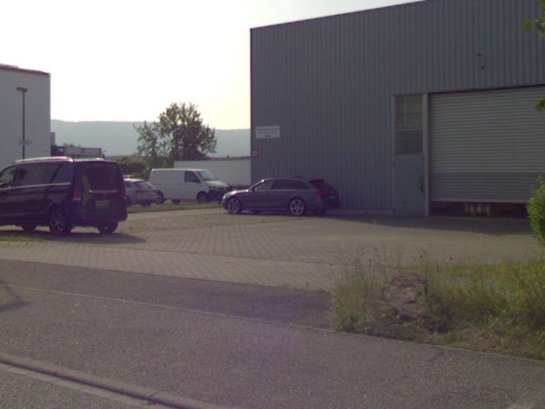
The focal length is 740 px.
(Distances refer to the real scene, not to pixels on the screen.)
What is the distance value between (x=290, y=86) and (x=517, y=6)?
9061 millimetres

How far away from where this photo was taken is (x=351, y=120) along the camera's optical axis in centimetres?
3036

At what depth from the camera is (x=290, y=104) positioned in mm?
31749

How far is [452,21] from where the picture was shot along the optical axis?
28229mm

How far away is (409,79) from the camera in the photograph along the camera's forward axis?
29057mm

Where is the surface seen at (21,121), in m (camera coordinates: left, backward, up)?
(18.53, -52.77, 5.93)

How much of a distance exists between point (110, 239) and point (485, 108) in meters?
15.9

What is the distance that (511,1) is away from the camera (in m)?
27.2

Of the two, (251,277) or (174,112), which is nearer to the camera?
(251,277)

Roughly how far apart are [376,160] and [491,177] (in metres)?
4.13

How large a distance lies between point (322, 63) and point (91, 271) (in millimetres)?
21241

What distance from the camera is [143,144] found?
74435mm

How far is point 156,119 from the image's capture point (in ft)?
240

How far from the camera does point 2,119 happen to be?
51290 mm

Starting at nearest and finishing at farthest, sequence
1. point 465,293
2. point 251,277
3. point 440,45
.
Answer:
point 465,293, point 251,277, point 440,45

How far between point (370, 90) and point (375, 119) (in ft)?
3.68

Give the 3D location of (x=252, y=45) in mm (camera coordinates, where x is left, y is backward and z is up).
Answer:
(865, -32559, 6744)

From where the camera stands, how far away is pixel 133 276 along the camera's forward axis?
10.8 metres

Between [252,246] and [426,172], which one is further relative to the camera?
[426,172]

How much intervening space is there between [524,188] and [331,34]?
9190 mm

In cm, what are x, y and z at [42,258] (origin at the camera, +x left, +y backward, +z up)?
(417, -1312, -98)

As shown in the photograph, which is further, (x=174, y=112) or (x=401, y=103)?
(x=174, y=112)

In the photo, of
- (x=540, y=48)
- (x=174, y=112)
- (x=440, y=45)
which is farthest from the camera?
(x=174, y=112)
